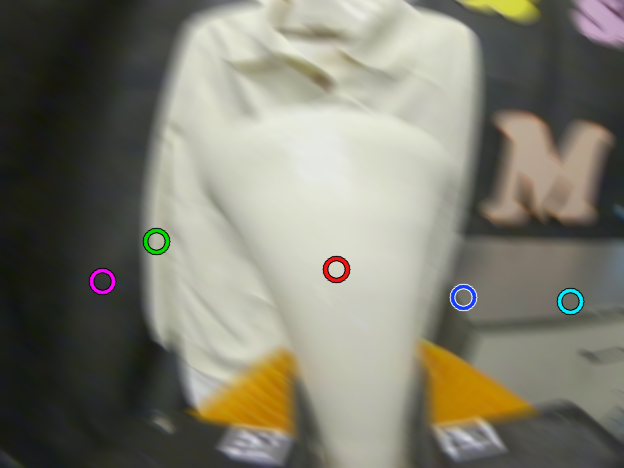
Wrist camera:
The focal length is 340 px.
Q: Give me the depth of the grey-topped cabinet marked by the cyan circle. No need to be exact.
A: 35 cm
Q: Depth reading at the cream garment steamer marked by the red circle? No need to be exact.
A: 10 cm
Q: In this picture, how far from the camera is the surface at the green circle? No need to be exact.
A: 43 cm
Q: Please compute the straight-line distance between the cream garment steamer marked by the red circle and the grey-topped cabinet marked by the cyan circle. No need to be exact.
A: 43 cm
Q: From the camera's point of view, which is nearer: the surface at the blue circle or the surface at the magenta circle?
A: the surface at the blue circle
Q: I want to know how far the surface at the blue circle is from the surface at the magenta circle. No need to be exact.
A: 63 cm
